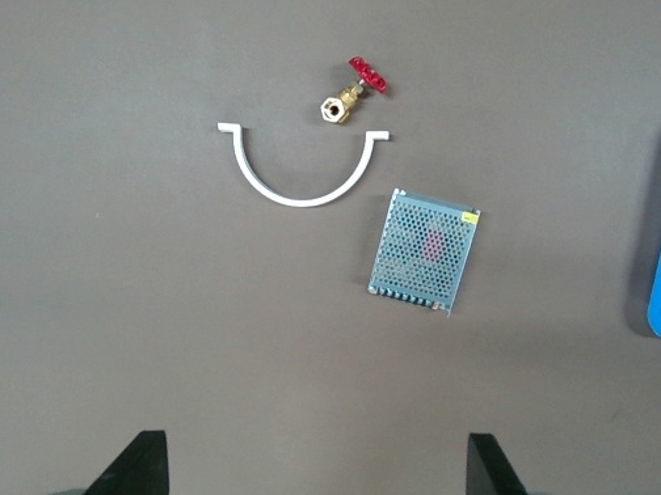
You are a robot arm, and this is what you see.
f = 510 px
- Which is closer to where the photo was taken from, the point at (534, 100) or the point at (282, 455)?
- The point at (534, 100).
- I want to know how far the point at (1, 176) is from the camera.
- 654 millimeters.
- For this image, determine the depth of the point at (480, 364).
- 631 millimeters.
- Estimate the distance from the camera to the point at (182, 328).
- 660 millimeters.
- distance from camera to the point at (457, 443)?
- 648 millimeters.
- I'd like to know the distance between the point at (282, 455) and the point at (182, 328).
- 216 millimeters.
